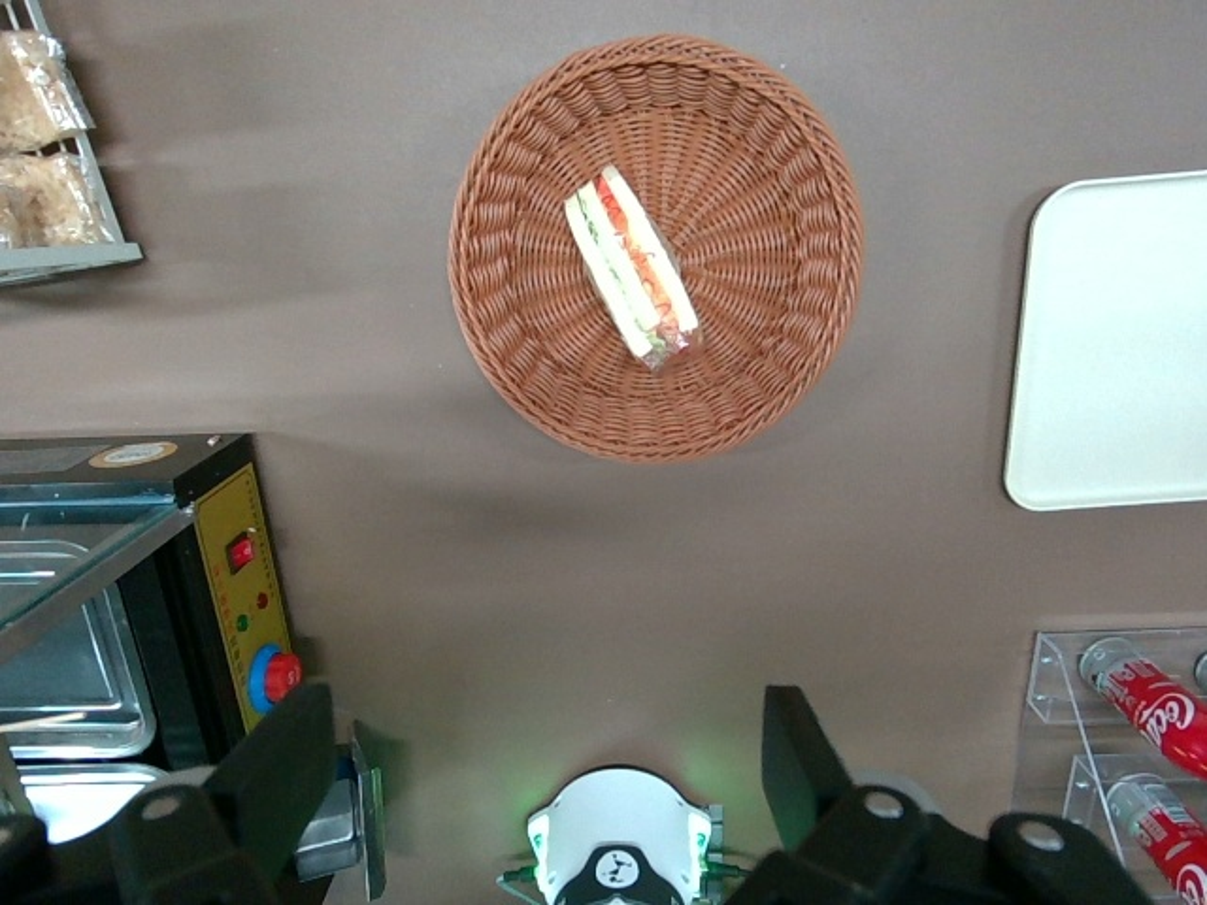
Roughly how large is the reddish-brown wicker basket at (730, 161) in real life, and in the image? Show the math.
Actual size ≈ 29.1 cm
Opposite edges: (655, 36), (655, 460)
Size in the image = 460 − 36 = 424 px
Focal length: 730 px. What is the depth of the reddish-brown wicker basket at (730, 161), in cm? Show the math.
Distance = focal length × actual size ÷ size in the image = 730 × 29.1 ÷ 424 = 50.1 cm
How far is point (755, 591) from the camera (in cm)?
66.5
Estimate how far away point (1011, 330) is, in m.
0.582
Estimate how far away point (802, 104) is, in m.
0.479
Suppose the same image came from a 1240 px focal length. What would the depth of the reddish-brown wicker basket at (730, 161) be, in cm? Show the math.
Distance = focal length × actual size ÷ size in the image = 1240 × 29.1 ÷ 424 = 85.1 cm
